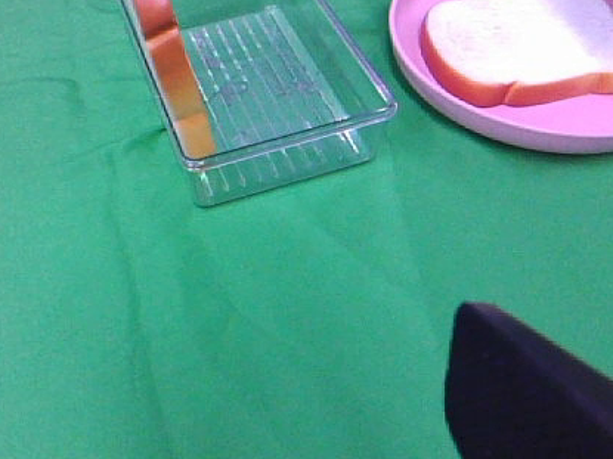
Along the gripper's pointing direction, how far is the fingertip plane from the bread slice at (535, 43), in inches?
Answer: The bread slice at (535, 43): 15.2 inches.
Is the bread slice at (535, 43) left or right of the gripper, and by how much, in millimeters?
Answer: 229 millimeters to the right, approximately.
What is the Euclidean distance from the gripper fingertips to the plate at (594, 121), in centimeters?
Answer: Approximately 43.1 centimeters.
